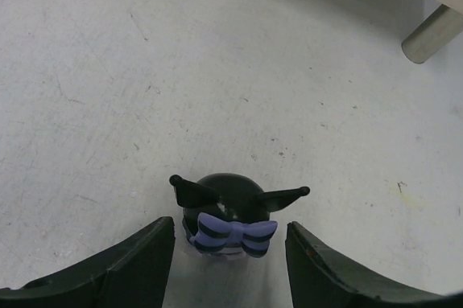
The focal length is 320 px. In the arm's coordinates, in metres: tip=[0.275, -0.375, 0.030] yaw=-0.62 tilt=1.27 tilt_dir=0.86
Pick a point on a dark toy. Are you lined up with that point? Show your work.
Dark toy: pixel (223, 210)
Where the gripper would land if it went straight down: (228, 227)
Gap right in the image ≈ -0.009 m
Gap up in the image ≈ -0.001 m
Image right, in the arm's axes = (cos(yaw), sin(yaw)) = (cos(-0.62), sin(-0.62)) = (0.814, -0.581)
Image up, in the arm's axes = (-sin(yaw), cos(yaw)) = (0.581, 0.814)
Move = gap right × image right + gap up × image up = -0.009 × (0.814, -0.581) + (-0.001) × (0.581, 0.814) = (-0.008, 0.004) m
New position = tip + move = (0.275, -0.375) + (-0.008, 0.004) = (0.267, -0.371) m
Length of the move = √((-0.008)² + 0.004²) = 0.009 m
Lined up (within 0.02 m)? 0.009 < 0.02, so yes
